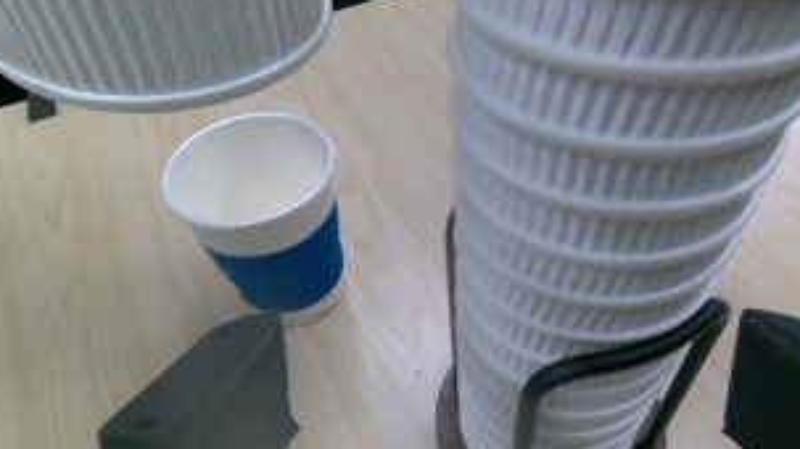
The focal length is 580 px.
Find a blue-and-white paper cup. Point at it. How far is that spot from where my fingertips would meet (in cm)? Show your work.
Where the fingertips would meet: pixel (501, 338), depth: about 11.2 cm
Blue-and-white paper cup: pixel (249, 194), depth: about 29.9 cm
Forward = object depth - fingertip depth = 29.9 - 11.2 = 18.7 cm
Right of the fingertips: about -11.7 cm
Down from the fingertips: about -6.4 cm
Straight-line distance = sqrt(forward^2 + right^2 + down^2) = sqrt(18.7^2 + (-11.7)^2 + (-6.4)^2) = 23.0 cm
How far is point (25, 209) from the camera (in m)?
0.387
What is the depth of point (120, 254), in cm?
35.9
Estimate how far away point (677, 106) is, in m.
0.099
